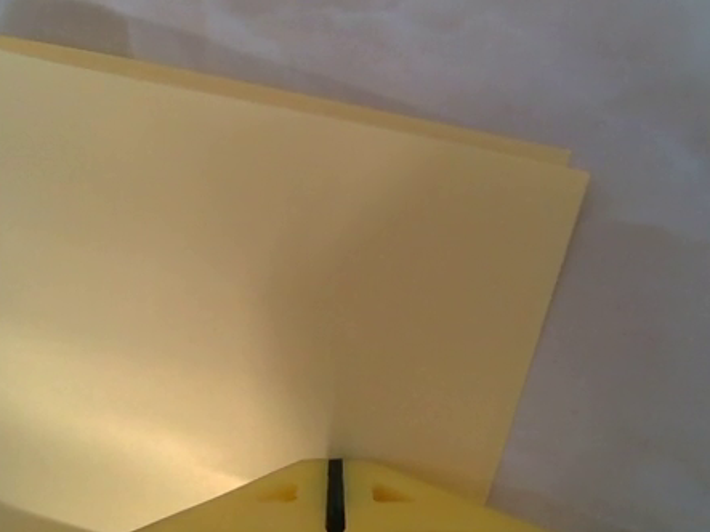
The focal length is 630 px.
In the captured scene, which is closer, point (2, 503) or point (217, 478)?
point (217, 478)

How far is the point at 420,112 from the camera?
75mm

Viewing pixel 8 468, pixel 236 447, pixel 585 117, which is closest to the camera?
pixel 585 117

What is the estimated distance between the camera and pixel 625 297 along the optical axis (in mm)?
72

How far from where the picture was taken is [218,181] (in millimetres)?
86

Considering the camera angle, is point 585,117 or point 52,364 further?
point 52,364

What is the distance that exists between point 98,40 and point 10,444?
82mm

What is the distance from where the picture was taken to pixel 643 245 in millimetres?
70

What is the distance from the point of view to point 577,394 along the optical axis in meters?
0.077

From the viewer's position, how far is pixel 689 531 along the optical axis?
7.7cm

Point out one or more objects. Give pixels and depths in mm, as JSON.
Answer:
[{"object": "flat folded sheet", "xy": [223, 279], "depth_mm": 91}]

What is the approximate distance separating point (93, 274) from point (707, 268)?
86mm

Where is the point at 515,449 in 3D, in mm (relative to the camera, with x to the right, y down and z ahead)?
(21, 24, 83)

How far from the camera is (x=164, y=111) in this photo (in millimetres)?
86

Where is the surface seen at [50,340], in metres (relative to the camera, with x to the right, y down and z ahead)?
(-0.054, 0.013, 0.109)

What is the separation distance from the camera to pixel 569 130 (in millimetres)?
70

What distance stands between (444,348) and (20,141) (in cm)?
7.4

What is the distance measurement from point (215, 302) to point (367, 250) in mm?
26
